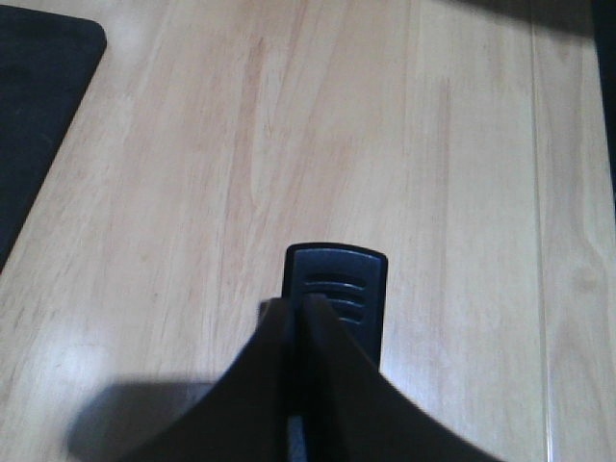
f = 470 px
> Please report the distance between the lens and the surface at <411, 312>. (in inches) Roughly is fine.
About 9 in.
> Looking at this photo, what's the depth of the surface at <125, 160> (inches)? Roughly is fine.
About 10 in.
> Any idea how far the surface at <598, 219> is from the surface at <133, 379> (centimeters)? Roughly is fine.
About 24 cm.
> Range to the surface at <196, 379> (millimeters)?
About 212 mm.
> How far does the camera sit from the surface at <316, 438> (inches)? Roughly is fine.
About 3 in.
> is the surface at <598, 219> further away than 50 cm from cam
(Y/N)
N.
